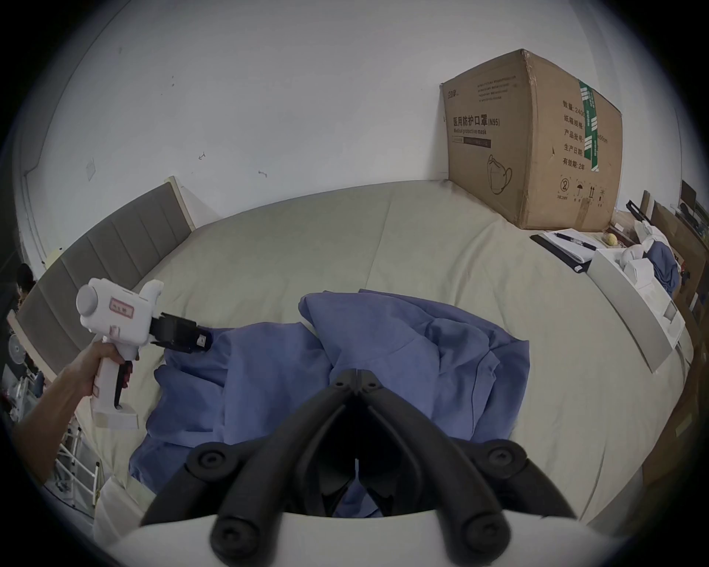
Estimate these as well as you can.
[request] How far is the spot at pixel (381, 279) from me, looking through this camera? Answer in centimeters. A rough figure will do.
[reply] 35
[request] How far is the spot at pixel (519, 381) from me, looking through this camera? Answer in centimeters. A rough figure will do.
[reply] 16
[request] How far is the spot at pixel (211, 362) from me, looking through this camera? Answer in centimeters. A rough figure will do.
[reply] 24
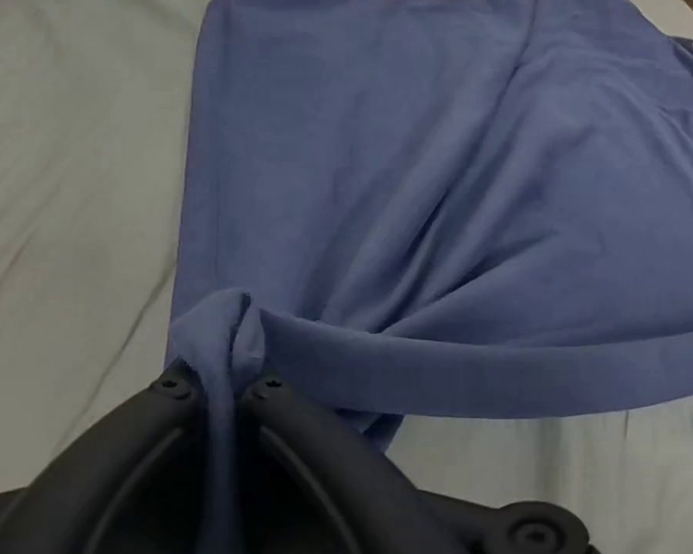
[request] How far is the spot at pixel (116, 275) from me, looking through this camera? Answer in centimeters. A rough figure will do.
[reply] 20
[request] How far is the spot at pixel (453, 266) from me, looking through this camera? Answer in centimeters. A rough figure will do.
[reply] 22
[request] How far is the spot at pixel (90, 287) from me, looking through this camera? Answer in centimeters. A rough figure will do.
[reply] 20
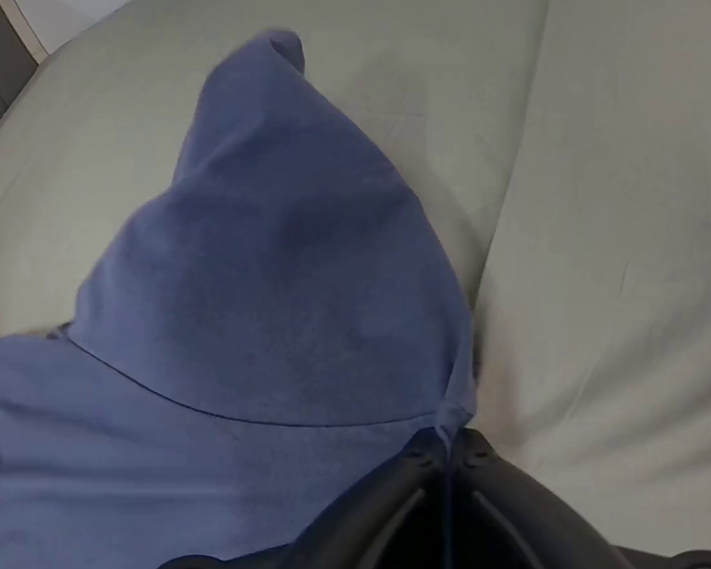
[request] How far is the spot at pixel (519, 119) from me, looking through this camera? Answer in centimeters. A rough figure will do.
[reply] 15
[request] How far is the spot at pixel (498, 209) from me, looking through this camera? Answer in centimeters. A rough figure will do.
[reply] 14
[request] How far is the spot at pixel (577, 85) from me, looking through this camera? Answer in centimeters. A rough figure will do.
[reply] 16
